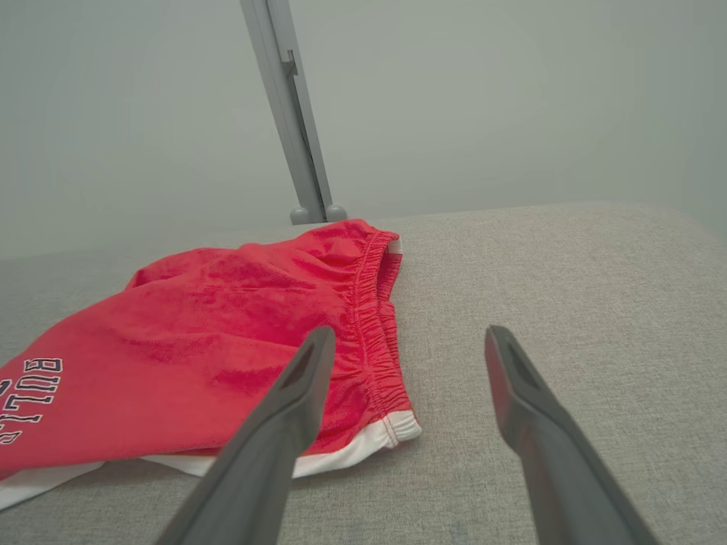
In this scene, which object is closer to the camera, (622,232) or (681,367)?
(681,367)

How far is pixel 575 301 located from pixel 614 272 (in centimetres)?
6.0

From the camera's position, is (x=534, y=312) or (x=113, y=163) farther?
(x=113, y=163)

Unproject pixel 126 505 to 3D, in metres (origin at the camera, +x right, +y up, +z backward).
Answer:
(-0.124, -0.122, -0.195)

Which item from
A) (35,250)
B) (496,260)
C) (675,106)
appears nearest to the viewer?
(496,260)

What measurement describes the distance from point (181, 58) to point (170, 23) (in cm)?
4.7

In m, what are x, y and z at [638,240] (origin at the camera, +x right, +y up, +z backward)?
(0.262, 0.032, -0.331)

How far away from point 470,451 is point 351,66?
0.602 m

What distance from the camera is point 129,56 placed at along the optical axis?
63.5 centimetres

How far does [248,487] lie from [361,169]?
27.07 inches

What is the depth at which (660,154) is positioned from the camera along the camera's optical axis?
2.080 feet

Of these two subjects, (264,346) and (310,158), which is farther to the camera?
(310,158)

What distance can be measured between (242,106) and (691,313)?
681mm

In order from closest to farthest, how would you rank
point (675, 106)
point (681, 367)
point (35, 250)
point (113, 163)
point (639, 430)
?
point (639, 430) → point (681, 367) → point (675, 106) → point (113, 163) → point (35, 250)

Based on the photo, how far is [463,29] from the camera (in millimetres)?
568

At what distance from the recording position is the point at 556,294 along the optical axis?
28.0 cm

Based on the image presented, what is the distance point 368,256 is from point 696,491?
0.238 m

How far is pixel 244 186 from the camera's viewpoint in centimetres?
75.1

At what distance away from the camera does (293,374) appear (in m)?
0.086

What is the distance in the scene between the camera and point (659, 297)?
0.858 feet

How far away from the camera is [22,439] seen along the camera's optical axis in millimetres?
199

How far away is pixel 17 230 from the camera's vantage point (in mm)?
845

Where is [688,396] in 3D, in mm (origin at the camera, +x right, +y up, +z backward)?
(192, -72, -193)
